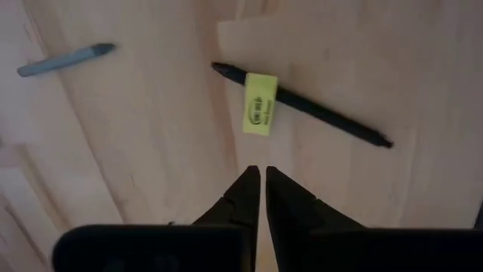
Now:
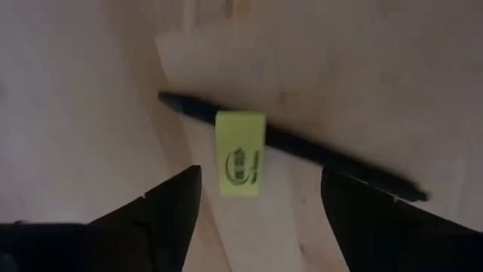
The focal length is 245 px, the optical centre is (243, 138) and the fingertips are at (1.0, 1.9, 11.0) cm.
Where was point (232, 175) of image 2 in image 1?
[252, 117]
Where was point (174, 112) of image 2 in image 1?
[221, 77]
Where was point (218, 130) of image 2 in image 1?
[246, 87]
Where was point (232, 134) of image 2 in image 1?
[254, 87]
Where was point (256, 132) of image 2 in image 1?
[270, 87]
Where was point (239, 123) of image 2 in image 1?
[259, 79]
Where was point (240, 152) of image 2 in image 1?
[258, 100]
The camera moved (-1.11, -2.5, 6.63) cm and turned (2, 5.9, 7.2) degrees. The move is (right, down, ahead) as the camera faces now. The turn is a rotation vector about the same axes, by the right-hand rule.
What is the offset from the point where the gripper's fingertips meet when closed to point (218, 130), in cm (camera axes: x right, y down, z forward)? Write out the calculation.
Same point in image 1: (246, 87)
Lens distortion: small
With the camera's turn undone = (246, 87) rotated by (-2, -5.9, -7.2) degrees = (215, 97)
Shift in y = 97 - 130 = -33 px
Pixels from centre = 97 - 138 = -41 px
Depth = (focal length * move down - pixels from centre * move ahead) / shift = (245 * (-2.5) - (-41) * 6.63) / (-33) = (-612.5 - (-271.83)) / (-33) = -340.67 / (-33) = 10.3 cm
Right of the camera = (x - centre x) * depth / focal length = (218 - 243) * 10.3 / 245 = -1.1 cm
Down from the camera = (y - centre y) * depth / focal length = (130 - 138) * 10.3 / 245 = -0.3 cm
From the fingertips = (right, down, depth) - fingertips = (-1.1, -0.3, 10.3) - (1.0, 1.9, 11.0) = (-2.1, -2.2, -0.7) cm
Between the fingers? no
